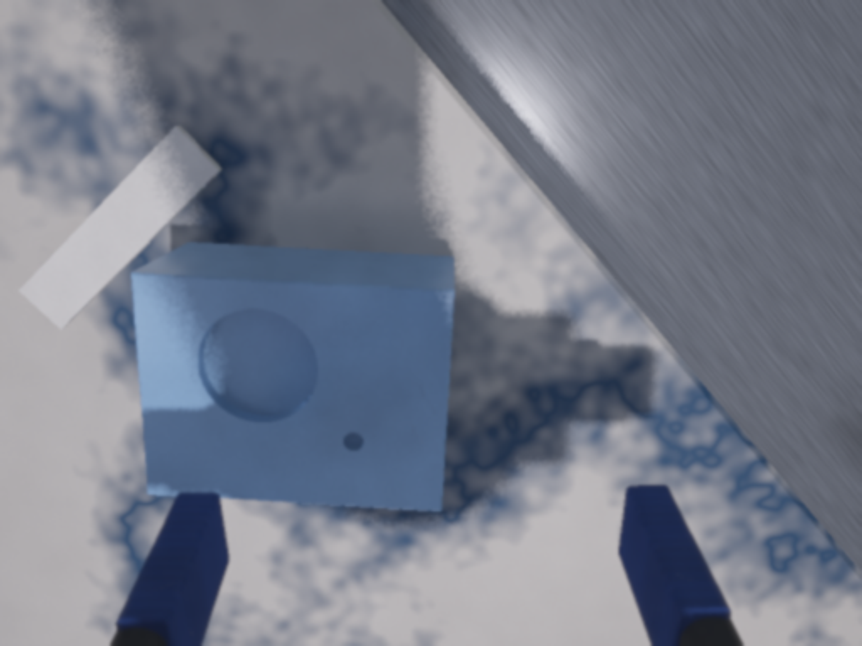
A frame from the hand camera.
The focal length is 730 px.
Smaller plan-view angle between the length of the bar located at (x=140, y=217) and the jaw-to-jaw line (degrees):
42
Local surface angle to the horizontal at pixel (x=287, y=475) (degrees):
0
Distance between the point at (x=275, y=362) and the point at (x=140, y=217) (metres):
0.068
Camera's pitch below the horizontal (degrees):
73
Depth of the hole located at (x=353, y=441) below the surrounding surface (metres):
0.003
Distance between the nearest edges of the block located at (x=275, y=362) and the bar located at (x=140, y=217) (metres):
0.008
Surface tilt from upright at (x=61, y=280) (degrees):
90
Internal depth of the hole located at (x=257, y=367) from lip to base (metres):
0.005
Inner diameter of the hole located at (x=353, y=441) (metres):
0.006
